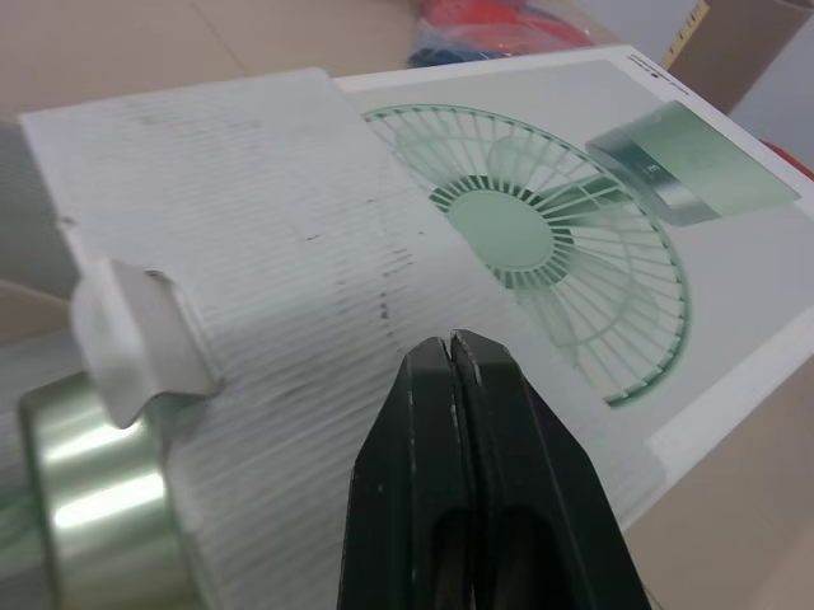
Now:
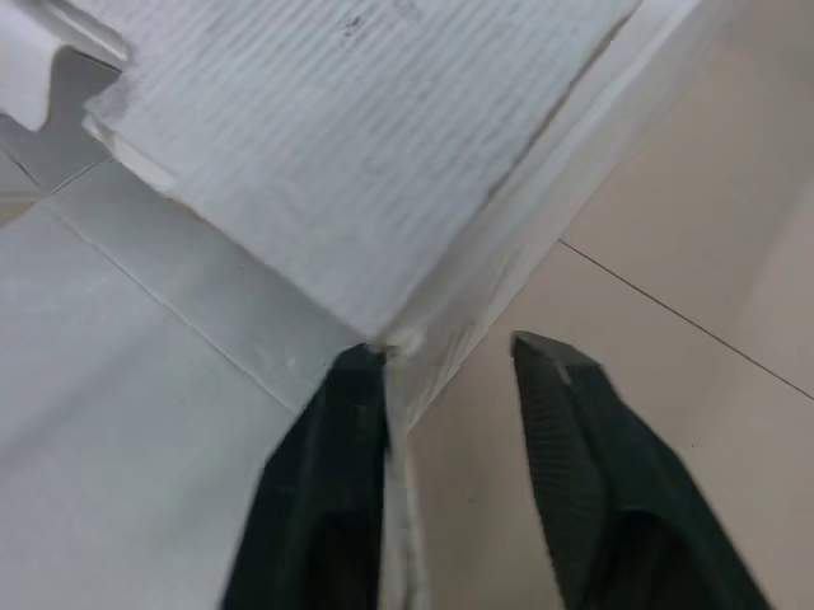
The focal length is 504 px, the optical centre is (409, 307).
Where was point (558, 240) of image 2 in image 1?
hidden
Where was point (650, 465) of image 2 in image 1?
on the gripper
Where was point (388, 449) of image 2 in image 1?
on the gripper
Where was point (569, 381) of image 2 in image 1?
on the gripper
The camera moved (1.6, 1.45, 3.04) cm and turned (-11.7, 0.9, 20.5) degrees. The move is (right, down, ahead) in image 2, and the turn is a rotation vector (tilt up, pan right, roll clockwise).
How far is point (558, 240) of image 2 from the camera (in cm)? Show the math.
In image 1: hidden, so can't triangulate
Depth ≈ 15.9 cm
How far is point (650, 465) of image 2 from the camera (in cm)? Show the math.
In image 1: it moves with the camera, so can't triangulate
Depth ≈ 6.3 cm
